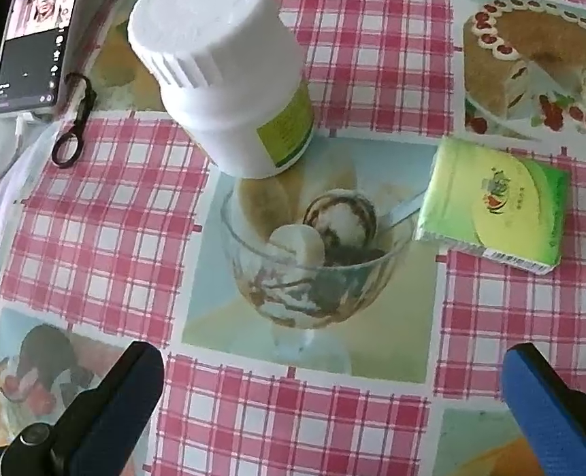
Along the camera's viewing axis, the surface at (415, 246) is 19 centimetres out.
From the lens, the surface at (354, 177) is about 20 centimetres away.
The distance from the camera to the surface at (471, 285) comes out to 17 centimetres.
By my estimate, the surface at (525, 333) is 16 centimetres from the camera.
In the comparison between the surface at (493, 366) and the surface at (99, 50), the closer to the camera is the surface at (493, 366).
